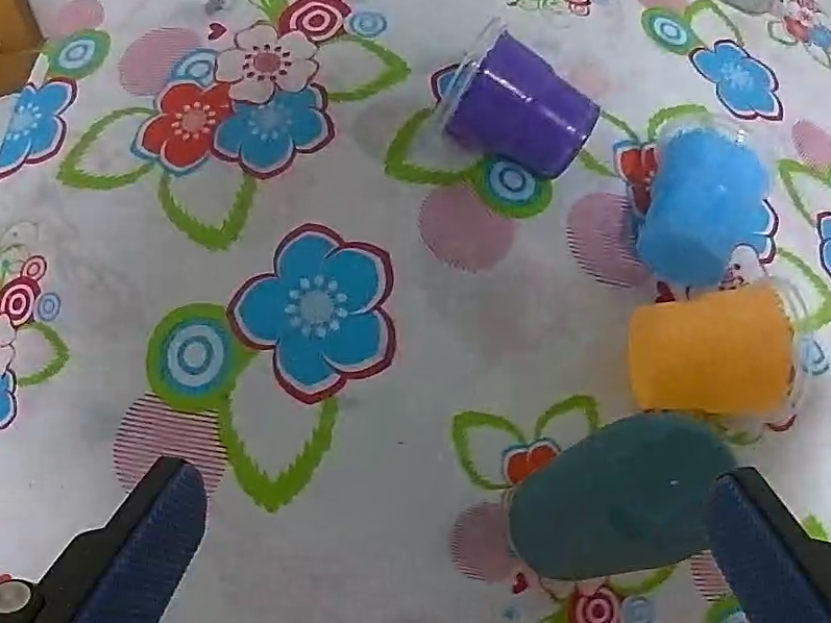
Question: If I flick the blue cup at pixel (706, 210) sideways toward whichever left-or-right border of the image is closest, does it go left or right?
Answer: right

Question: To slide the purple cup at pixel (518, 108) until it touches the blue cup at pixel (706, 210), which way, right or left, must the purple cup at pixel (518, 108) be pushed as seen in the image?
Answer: right

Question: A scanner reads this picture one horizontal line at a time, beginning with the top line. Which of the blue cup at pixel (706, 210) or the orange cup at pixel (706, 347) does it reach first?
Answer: the blue cup

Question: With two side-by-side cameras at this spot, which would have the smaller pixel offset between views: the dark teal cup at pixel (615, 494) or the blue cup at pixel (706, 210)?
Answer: the blue cup

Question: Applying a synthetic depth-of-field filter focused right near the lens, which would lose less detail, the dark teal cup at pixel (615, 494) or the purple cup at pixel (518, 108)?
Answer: the dark teal cup

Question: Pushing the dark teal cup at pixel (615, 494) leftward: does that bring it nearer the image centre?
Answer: yes

